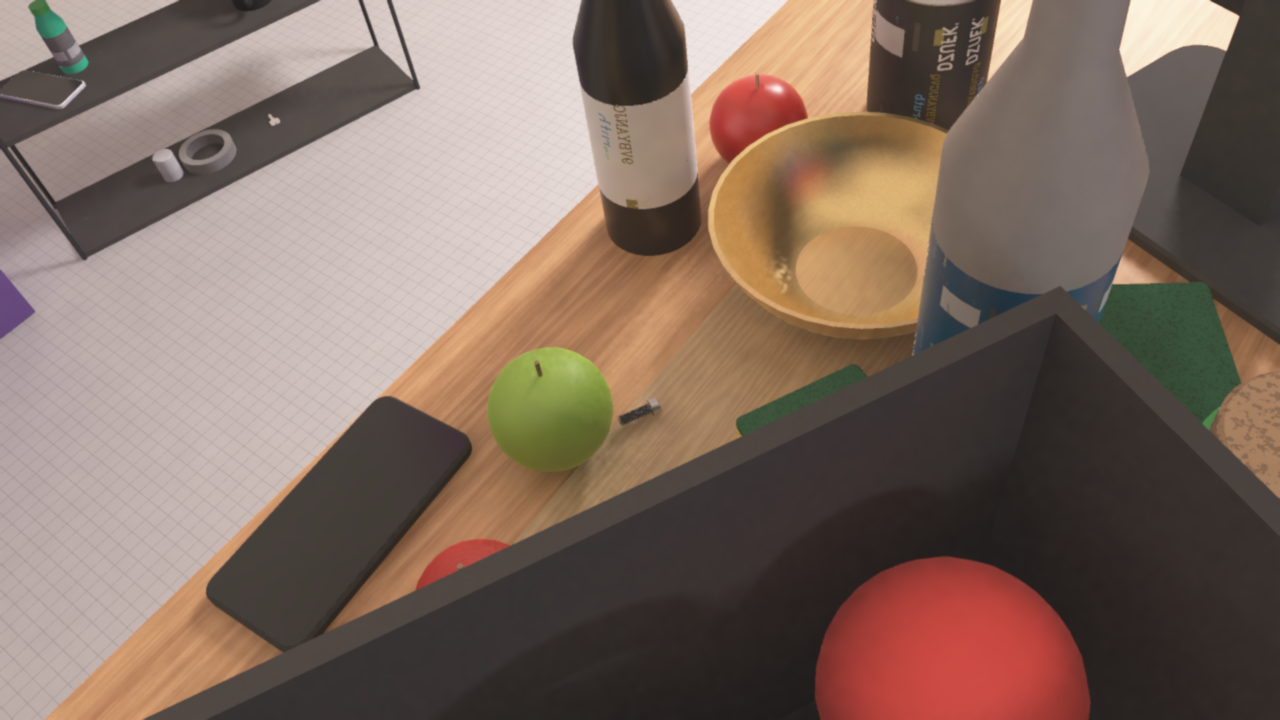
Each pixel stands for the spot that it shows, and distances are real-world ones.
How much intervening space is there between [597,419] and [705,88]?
1.027 feet

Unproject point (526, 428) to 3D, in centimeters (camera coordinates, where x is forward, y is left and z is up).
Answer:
(53.7, 5.6, -3.4)

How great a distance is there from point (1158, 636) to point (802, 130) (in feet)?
1.25

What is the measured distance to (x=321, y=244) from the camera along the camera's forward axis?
1976 mm

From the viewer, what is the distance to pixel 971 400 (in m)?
0.35

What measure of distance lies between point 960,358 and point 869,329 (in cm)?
22.8

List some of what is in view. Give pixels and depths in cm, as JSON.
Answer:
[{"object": "bolt", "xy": [641, 411], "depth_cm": 58.8}, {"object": "phone", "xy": [338, 523], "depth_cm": 56.4}]

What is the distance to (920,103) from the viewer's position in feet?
2.21

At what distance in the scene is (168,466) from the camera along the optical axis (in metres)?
1.71

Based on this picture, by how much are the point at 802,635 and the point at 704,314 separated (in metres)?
0.25

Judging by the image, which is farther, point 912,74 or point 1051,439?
point 912,74

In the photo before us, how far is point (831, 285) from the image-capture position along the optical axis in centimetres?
63.2

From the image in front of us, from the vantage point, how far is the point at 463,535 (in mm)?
561

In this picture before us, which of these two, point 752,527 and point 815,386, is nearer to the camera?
point 752,527

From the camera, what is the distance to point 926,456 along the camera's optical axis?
0.36 m

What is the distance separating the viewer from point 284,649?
0.52 m

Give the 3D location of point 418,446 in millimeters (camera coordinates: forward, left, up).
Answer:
(588, 119, -46)

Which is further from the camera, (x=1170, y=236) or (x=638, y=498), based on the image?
(x=1170, y=236)
